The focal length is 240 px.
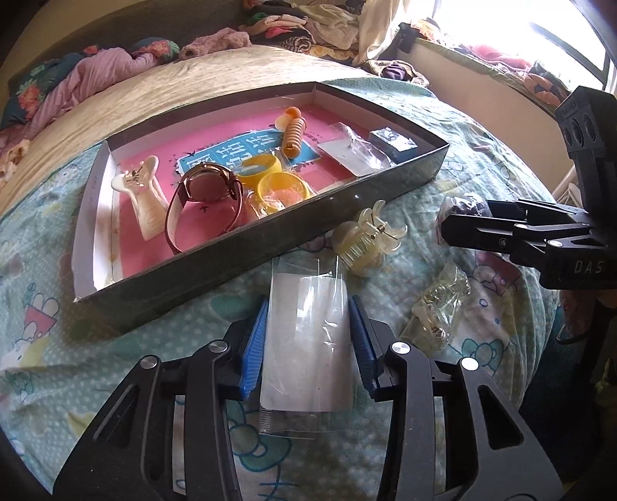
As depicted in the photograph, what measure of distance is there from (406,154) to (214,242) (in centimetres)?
17.6

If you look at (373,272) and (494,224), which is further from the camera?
(373,272)

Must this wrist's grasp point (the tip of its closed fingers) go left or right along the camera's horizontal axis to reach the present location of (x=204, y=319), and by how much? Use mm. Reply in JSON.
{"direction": "left", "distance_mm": 54}

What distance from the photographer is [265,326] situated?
10.1 cm

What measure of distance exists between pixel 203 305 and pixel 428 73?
6.450ft

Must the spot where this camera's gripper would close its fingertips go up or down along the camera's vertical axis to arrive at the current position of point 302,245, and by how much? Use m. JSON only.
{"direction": "up", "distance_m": 0.035}

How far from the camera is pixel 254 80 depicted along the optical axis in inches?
17.04

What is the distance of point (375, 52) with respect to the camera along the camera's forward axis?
119.3 cm

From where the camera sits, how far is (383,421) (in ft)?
0.291

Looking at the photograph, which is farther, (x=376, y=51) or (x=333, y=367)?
(x=376, y=51)

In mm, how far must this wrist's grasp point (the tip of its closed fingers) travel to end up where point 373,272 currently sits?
43

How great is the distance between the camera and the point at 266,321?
10.3 centimetres

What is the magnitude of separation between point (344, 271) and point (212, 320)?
0.260ft

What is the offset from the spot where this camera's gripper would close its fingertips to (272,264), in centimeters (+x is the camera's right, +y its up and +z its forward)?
(-2.0, 2.4, 0.5)

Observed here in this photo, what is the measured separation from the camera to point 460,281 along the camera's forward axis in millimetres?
130

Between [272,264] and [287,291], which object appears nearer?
[287,291]

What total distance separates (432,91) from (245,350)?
1.929 meters

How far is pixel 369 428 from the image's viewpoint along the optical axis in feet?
0.284

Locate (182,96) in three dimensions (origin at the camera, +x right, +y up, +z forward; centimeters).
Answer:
(-25.1, 29.7, 35.6)

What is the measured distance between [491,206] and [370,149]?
0.116 m

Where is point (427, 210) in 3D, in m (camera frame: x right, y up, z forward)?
(0.102, 0.031, 0.183)

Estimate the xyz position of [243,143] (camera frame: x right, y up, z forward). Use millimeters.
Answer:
(-64, 101, 213)

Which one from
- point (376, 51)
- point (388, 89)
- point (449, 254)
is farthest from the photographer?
point (376, 51)

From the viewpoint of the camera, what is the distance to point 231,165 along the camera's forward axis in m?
0.189

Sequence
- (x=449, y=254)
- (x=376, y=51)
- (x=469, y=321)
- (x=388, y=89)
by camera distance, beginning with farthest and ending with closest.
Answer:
1. (x=376, y=51)
2. (x=388, y=89)
3. (x=449, y=254)
4. (x=469, y=321)

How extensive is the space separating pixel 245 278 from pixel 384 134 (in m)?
0.179

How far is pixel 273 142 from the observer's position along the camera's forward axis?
0.704ft
